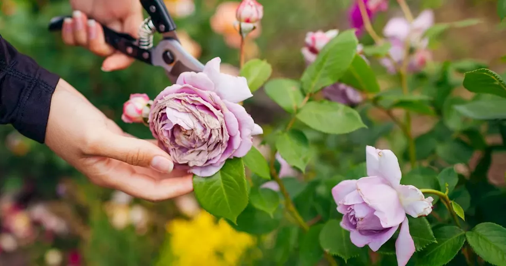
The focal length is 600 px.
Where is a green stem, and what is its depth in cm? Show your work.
Location: (293, 209)
Endpoints: (272, 151), (330, 265)
Size in pixels = √((330 - 272)² + (265 - 151)²) = 128 px
Physical size ≈ 10.9 cm
Depth = focal length × physical size / size in pixels = 600 × 10.9 / 128 = 51.1 cm
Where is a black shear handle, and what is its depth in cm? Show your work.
Location: (113, 40)
Endpoints: (51, 19), (150, 54)
Size in pixels = √((150 - 51)² + (54 - 19)²) = 105 px
Physical size ≈ 9.9 cm
Depth = focal length × physical size / size in pixels = 600 × 9.9 / 105 = 56.6 cm
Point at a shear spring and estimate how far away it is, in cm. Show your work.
Location: (146, 34)
Endpoints: (144, 48), (148, 16)
Size in pixels = √((148 - 144)² + (48 - 16)²) = 32 px
Physical size ≈ 2.8 cm
Depth = focal length × physical size / size in pixels = 600 × 2.8 / 32 = 52.5 cm
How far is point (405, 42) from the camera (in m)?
0.63
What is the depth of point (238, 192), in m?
0.44
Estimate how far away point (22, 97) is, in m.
0.48
